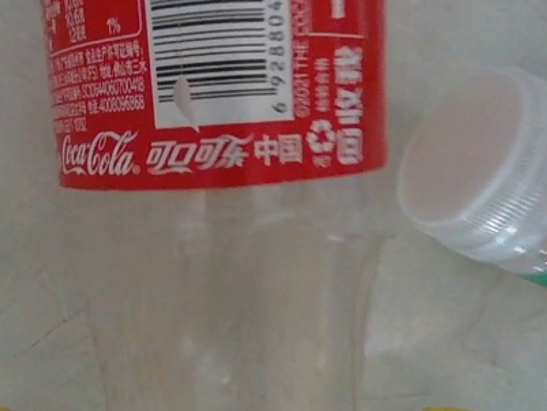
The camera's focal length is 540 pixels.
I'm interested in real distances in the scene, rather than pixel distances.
Q1. what is distance between point x=270, y=392 and point x=284, y=88
A1. 3.9 in

Q2. How far off is point x=131, y=275 from whoever took this picture?
A2. 5.2 in

Q3. Can you tell how far point x=284, y=88 is from the camera?
A3. 2.9 in

Q4. how far away is point x=55, y=44 from the camera in this shot
A4. 3.2 in

Q5. Which one is more distant from the lens: point x=161, y=369 or point x=293, y=4?
A5. Point x=161, y=369

